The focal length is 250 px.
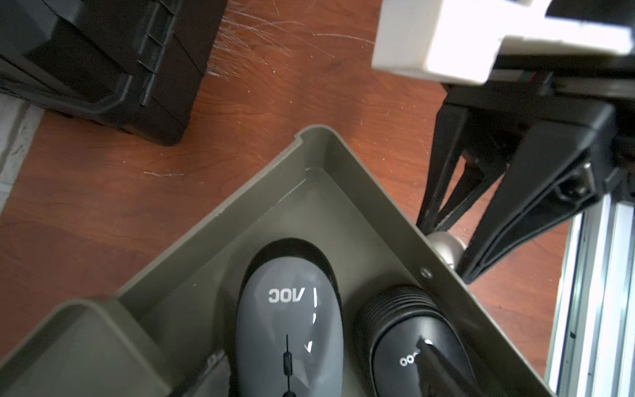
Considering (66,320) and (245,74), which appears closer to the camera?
(66,320)

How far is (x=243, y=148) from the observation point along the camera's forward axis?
1.127ft

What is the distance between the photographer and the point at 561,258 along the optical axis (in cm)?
30.4

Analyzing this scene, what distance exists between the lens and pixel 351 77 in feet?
1.150

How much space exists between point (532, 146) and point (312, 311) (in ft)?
0.423

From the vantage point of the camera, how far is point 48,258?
335 millimetres

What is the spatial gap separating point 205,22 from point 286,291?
0.340m

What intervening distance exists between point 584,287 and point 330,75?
16.45 inches

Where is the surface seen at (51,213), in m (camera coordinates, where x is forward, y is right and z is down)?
(0.344, -0.355, 0.020)

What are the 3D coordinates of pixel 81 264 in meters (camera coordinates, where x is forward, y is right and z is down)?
(0.332, -0.308, 0.081)

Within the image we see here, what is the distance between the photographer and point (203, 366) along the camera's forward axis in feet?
0.263

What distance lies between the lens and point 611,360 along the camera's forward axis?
0.281m

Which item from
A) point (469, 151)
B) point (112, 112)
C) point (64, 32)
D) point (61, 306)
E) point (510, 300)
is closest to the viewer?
point (61, 306)

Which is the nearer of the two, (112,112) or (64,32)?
(64,32)

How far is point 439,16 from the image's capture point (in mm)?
71

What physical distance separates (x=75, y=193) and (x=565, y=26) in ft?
1.594

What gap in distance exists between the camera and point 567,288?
305mm

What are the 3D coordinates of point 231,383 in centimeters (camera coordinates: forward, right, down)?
(16.2, -5.7, 11.5)

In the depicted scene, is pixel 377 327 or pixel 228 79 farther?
pixel 228 79

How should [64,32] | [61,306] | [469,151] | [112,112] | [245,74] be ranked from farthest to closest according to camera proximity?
[245,74] > [112,112] > [64,32] > [469,151] > [61,306]

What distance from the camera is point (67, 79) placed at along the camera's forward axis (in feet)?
0.661

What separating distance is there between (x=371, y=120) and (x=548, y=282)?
0.295 m

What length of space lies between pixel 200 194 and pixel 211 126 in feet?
0.289
